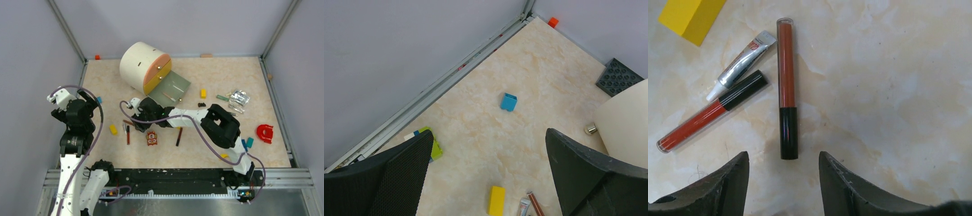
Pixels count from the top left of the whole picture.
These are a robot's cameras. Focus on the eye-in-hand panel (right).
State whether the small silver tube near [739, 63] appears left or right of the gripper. left
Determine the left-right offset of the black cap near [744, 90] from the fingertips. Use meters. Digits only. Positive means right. -0.030
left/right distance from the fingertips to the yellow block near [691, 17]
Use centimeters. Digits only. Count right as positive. -6.8
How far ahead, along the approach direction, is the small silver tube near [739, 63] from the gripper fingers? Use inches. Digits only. 2.6
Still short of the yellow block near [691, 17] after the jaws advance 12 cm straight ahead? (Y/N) N
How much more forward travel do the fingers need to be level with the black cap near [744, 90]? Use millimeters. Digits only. 49
